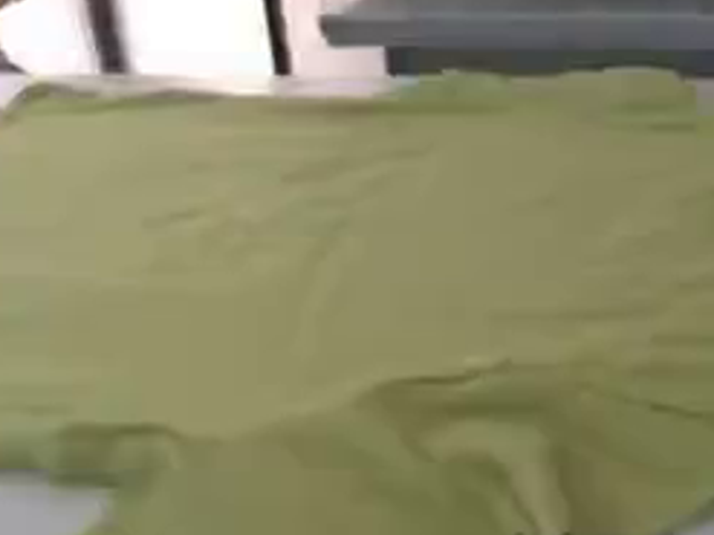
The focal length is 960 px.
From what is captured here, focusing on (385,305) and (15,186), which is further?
(15,186)

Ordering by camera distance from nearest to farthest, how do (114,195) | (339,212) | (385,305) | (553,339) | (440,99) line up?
(553,339)
(385,305)
(339,212)
(114,195)
(440,99)

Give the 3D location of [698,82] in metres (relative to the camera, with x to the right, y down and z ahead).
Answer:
(0.231, -0.126, 0.635)

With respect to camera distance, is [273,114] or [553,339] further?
[273,114]

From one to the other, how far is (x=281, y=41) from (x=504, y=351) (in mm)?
931

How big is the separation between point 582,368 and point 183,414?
0.427 ft

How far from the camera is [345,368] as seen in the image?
13.11 inches

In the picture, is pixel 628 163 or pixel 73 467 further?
pixel 628 163

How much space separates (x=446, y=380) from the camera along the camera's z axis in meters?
0.30

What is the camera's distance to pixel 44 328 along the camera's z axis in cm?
38.9

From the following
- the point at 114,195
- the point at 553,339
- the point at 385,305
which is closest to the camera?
the point at 553,339

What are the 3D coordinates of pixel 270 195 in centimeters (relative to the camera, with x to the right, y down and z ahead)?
(-4.1, -3.5, 50.0)

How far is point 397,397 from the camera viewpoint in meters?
0.29

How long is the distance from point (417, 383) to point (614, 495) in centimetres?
7.5

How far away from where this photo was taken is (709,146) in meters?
0.51

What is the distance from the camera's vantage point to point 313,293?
0.39 metres

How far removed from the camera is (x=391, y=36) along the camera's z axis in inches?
49.43

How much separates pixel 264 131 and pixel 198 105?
0.292ft

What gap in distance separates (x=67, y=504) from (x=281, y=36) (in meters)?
0.98

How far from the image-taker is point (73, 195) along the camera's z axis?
52.9cm

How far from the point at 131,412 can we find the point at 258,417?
0.143 ft

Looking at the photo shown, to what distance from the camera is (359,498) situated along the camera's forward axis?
25.9cm

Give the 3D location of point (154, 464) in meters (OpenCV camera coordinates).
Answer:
(-0.058, 0.058, 0.291)
